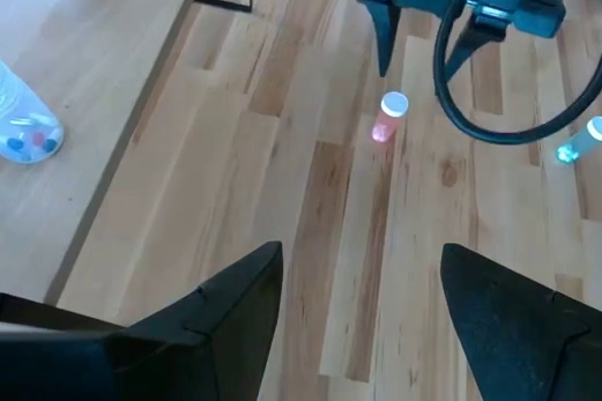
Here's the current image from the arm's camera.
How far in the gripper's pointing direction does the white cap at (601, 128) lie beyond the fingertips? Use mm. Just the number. 302
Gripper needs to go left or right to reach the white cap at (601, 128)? right
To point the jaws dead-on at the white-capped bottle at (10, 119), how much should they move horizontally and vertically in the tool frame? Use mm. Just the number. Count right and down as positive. [-169, -29]
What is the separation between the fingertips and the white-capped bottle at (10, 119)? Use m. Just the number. 0.192
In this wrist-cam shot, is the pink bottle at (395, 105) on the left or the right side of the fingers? right
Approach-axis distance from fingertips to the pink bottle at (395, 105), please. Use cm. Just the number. 28.5
